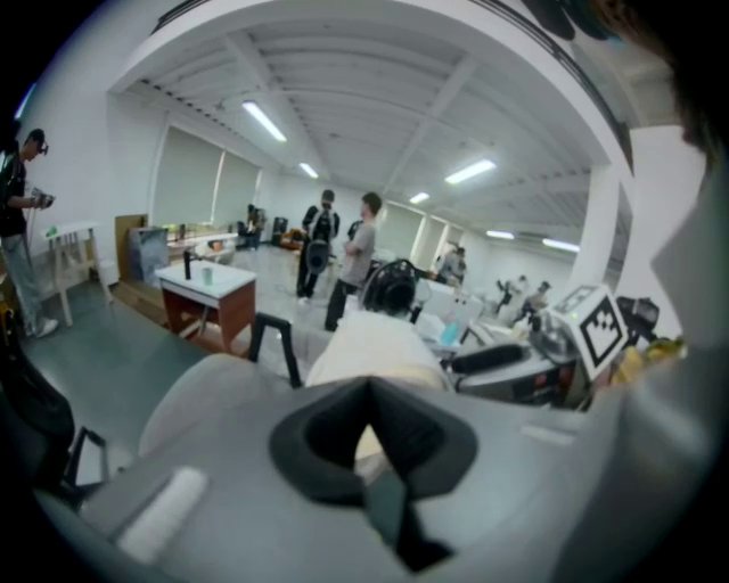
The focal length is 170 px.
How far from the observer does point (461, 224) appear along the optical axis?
189.00 inches

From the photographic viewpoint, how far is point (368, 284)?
899 mm

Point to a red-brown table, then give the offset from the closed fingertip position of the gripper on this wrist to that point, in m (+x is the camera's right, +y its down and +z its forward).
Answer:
(210,300), offset (-0.858, -0.011, 0.640)

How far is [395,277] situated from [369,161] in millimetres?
3911

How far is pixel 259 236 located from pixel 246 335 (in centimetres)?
403.9

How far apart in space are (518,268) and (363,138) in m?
5.491

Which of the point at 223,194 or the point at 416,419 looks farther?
the point at 223,194

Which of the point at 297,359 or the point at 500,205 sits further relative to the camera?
the point at 500,205

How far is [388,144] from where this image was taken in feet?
8.079

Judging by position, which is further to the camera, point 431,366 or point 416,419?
point 431,366

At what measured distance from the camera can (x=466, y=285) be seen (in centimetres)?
526.8

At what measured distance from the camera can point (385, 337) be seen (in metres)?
0.229

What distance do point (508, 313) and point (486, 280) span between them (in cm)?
144.0

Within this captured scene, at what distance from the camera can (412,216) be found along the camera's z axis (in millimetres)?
4944

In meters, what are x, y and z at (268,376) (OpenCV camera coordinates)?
(-0.312, 0.272, 0.476)

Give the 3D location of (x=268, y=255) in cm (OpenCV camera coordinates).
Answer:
(-260.3, -98.8, 419.5)

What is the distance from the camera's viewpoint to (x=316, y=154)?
334.5 centimetres

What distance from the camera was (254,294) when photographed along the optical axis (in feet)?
3.759
